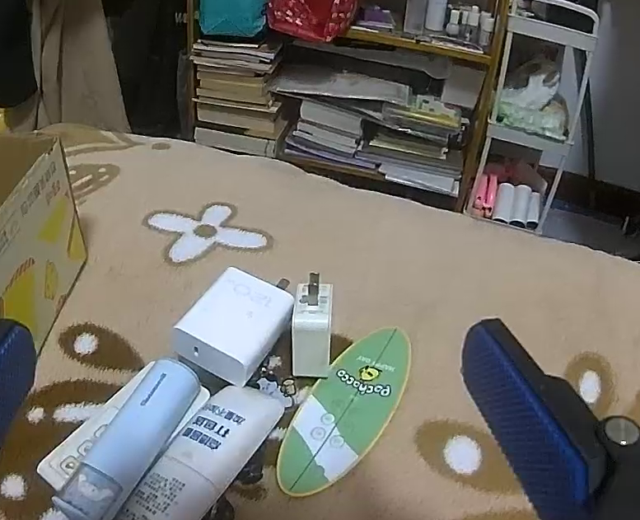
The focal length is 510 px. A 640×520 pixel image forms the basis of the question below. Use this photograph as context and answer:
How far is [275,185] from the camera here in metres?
0.514

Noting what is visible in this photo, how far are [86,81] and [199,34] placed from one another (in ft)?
0.960

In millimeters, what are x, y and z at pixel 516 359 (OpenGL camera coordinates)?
(39, -21, -94)

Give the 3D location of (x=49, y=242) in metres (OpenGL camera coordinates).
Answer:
(-0.184, 0.007, -0.315)

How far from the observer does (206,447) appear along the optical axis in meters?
0.256

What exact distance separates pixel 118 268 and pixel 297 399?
178mm

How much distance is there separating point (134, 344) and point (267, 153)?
0.900 m

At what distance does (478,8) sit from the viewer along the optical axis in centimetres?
98.1

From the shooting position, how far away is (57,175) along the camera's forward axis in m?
0.314

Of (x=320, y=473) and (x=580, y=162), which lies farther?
(x=580, y=162)

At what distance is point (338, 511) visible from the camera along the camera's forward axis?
265mm

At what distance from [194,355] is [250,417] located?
0.176 feet

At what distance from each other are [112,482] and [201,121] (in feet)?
3.476

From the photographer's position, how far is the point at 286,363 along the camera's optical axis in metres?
0.339

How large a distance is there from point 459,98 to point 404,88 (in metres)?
0.129

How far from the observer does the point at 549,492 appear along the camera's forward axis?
7.4 centimetres

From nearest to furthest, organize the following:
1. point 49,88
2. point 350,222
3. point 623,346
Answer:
point 623,346 → point 350,222 → point 49,88

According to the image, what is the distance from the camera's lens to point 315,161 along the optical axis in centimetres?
117.7

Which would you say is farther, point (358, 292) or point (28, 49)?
point (28, 49)

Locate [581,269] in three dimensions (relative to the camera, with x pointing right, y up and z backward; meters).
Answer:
(0.258, -0.018, -0.456)

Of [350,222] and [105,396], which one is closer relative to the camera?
[105,396]

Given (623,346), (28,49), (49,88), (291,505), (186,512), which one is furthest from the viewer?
(49,88)

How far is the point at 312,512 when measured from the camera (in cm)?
26.3
